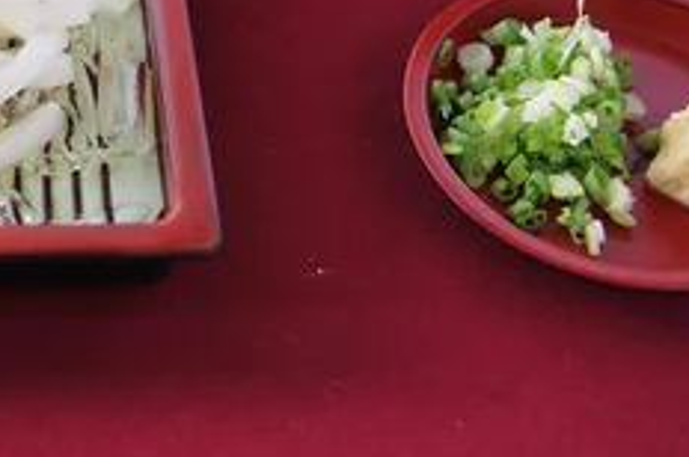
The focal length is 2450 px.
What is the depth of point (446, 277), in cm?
50.0
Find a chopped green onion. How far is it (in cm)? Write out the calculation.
Position in the image: (541, 123)
Endpoints: (485, 31), (604, 235)
Size in pixels = sqrt((604 - 485)**2 + (235 - 31)**2) = 236 px
Physical size ~ 4.9 cm
Distance from the camera = focal length * physical size / size in pixels = 2450 * 4.9 / 236 = 50.9 cm
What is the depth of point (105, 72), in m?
0.523
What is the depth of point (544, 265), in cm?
50.0
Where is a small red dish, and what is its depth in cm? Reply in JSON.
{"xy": [666, 87], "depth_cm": 52.7}
